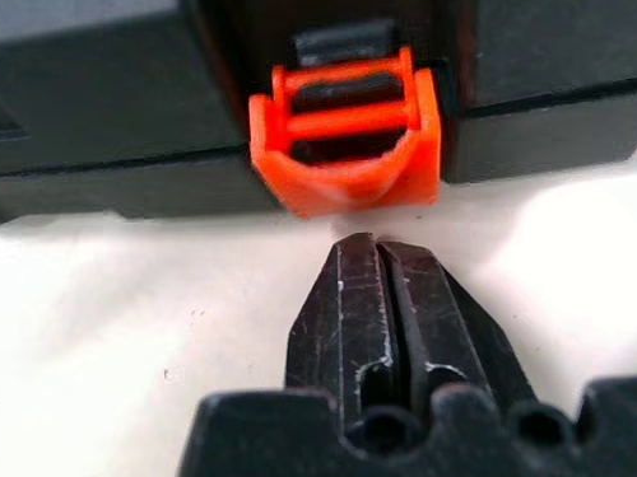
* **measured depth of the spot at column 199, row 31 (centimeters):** 6.6
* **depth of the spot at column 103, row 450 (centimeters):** 10.9
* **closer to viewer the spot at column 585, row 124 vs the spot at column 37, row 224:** spot at column 585, row 124
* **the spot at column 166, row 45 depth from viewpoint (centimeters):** 6.8
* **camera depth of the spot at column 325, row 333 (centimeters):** 7.0
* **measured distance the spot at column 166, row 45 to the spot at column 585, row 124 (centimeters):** 6.5
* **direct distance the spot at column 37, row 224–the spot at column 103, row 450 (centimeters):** 5.9
